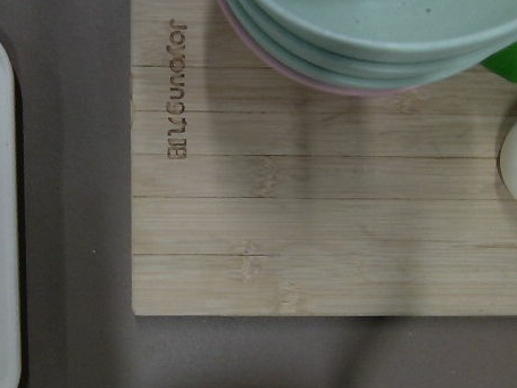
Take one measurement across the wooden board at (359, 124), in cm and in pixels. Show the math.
Physical size: about 20.1 cm
Edge pixels: (133, 124), (511, 124)
Apparent size = 511 - 133 = 378 px
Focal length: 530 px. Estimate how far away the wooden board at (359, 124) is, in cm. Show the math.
Depth = focal length * physical size / apparent size = 530 * 20.1 / 378 = 28.2 cm
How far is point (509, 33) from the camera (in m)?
0.161
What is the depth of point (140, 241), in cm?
28.0
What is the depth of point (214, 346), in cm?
30.2
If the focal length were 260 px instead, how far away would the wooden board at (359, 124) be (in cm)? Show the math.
Depth = focal length * physical size / apparent size = 260 * 20.1 / 378 = 13.8 cm
